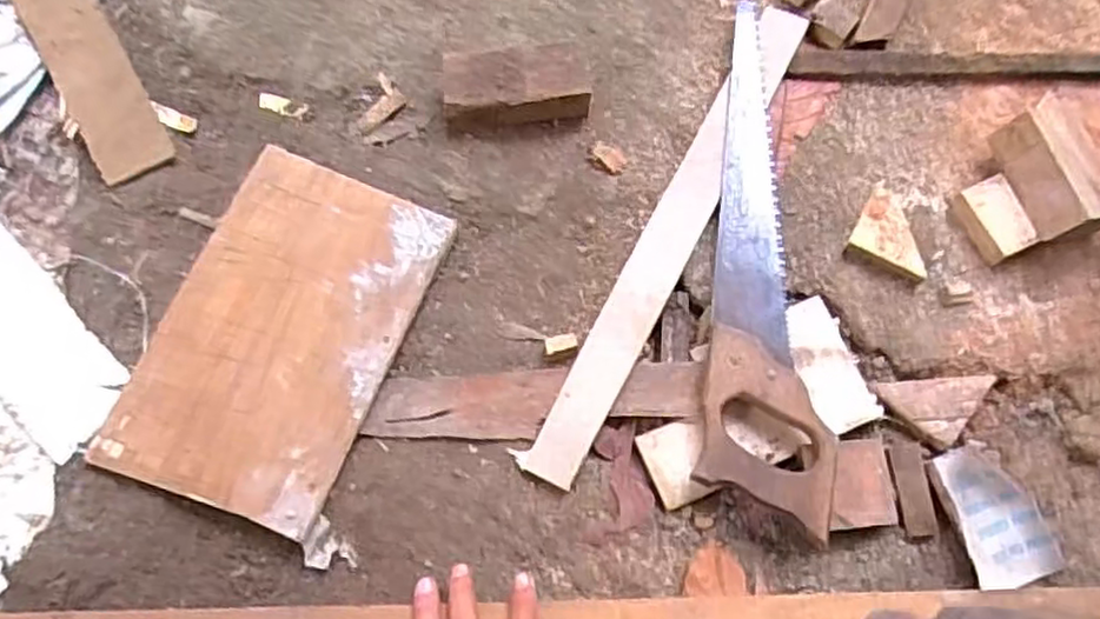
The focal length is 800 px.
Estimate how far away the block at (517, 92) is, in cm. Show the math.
Edge pixels: (441, 90), (590, 78)
True size ≈ 12.3 cm
Size in pixels = √((590 - 441)² + (90 - 78)²) = 149 px
Depth = focal length × true size / size in pixels = 800 × 12.3 / 149 = 66.0 cm
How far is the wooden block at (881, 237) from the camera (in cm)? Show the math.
Edge pixels: (847, 240), (927, 275)
True size ≈ 6.8 cm
Size in pixels = √((927 - 847)² + (275 - 240)²) = 87 px
Depth = focal length × true size / size in pixels = 800 × 6.8 / 87 = 62.5 cm
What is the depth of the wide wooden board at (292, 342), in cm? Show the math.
Edge pixels: (348, 176), (192, 500)
True size ≈ 27.0 cm
Size in pixels = √((348 - 192)² + (500 - 176)²) = 360 px
Depth = focal length × true size / size in pixels = 800 × 27.0 / 360 = 60.0 cm
